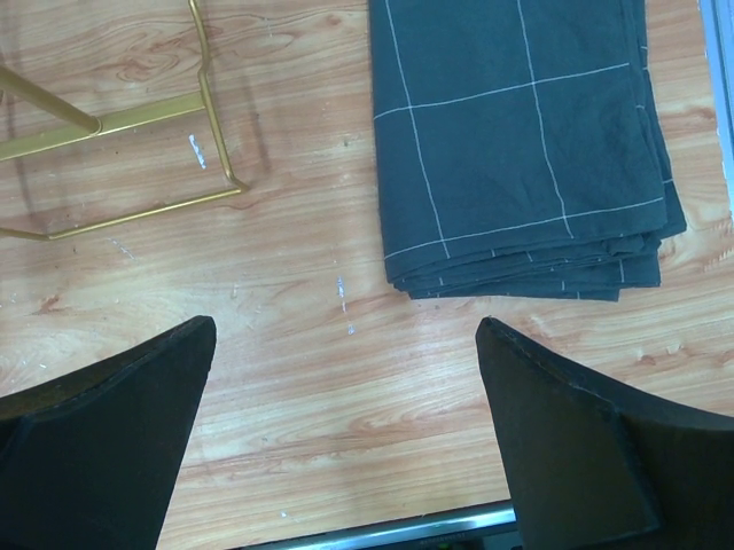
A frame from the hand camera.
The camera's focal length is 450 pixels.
axial distance tip to the folded dark cloth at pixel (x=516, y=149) (millimetres):
177
the folded dark cloth sideways distance from gripper (millimetres):
110 right
